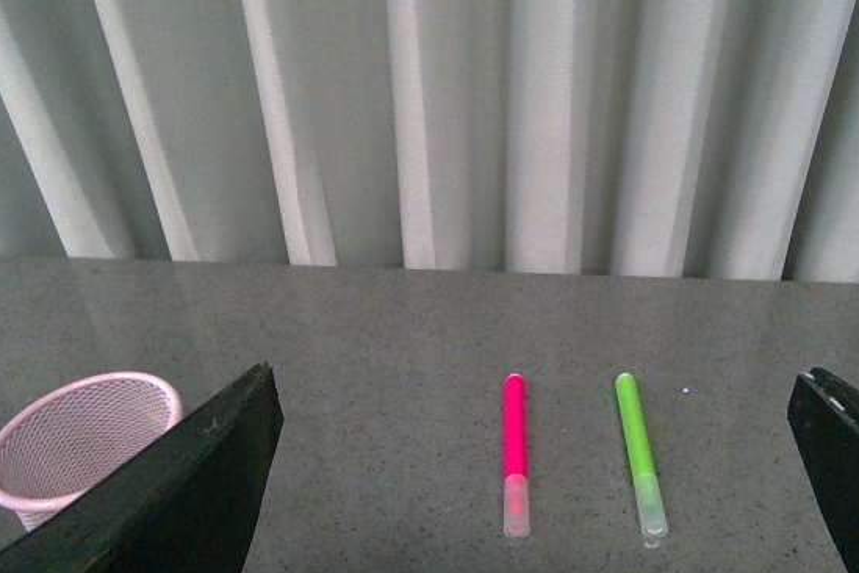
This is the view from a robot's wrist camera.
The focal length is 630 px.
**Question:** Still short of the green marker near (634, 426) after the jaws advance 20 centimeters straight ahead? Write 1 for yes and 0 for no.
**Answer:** 1

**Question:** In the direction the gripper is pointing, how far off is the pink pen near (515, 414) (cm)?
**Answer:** 25.8 centimeters

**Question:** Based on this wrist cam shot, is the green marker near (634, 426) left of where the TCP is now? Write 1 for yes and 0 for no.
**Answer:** 0

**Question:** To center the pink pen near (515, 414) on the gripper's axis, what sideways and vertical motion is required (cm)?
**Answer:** 2.2 centimeters to the right; 26.6 centimeters down

